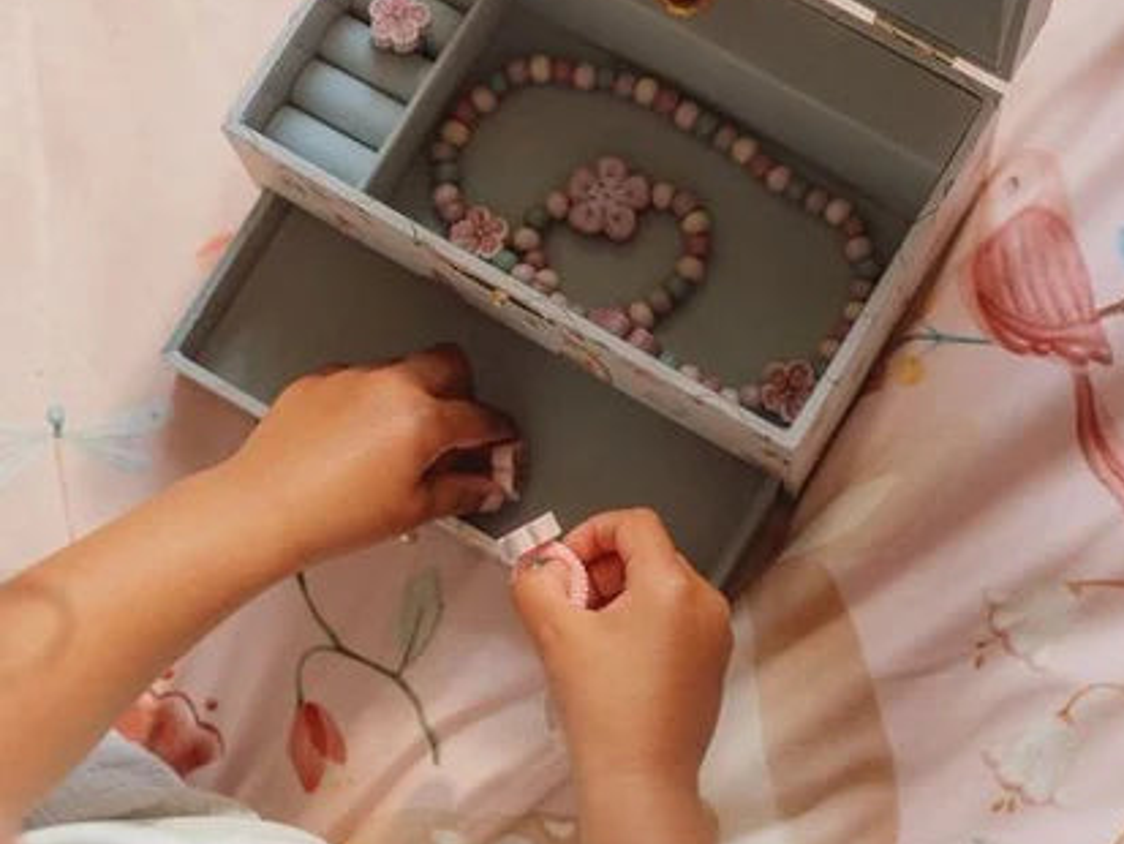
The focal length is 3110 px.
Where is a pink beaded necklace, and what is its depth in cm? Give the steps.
Location: (632, 200)
Edges: (447, 118), (850, 325)
Size in the image = sqrt((850 - 447)^2 + (325 - 118)^2) = 453 px
Real size: about 11.6 cm
Depth = focal length * real size / size in the image = 3110 * 11.6 / 453 = 79.6 cm
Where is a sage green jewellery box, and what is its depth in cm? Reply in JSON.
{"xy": [643, 47], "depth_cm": 79.1}
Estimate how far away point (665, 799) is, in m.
0.696
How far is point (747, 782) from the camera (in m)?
0.744
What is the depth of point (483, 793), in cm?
75.8
